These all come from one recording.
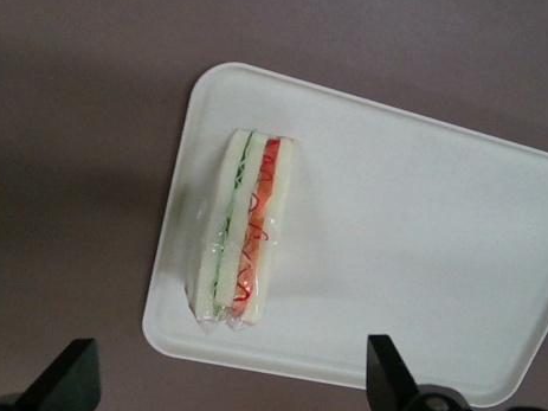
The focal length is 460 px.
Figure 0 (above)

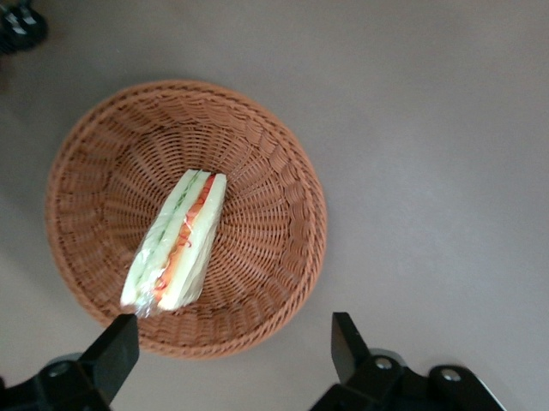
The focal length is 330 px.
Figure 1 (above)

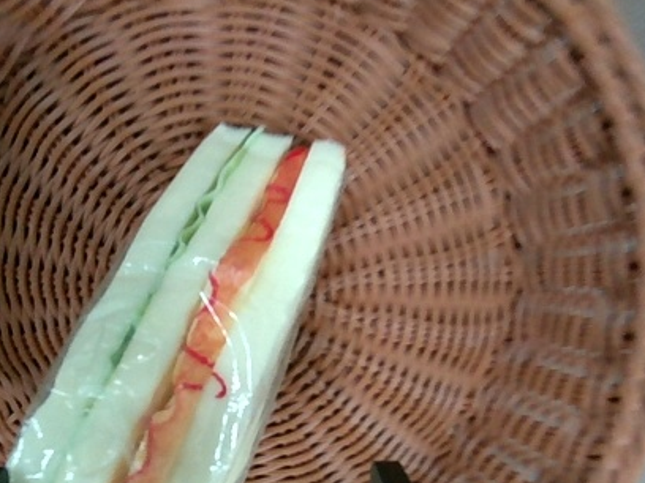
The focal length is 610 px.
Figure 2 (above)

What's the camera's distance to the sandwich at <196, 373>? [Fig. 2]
0.154 m

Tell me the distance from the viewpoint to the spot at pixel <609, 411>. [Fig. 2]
0.196 m

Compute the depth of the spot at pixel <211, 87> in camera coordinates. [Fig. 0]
0.348 m

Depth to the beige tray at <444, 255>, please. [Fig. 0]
0.410 m

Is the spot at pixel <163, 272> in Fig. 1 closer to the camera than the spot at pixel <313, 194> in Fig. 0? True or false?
True

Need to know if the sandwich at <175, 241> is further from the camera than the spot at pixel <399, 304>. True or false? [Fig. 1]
False

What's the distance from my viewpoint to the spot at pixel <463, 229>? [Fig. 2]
0.229 m

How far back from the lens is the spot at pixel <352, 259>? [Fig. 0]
0.407 m

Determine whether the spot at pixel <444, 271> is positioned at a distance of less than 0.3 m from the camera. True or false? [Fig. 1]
False

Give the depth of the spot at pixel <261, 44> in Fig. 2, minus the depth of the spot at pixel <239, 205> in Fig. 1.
-0.153 m

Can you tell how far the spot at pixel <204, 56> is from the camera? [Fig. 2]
0.220 m

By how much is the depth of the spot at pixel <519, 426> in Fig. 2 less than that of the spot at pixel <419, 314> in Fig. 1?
0.179 m

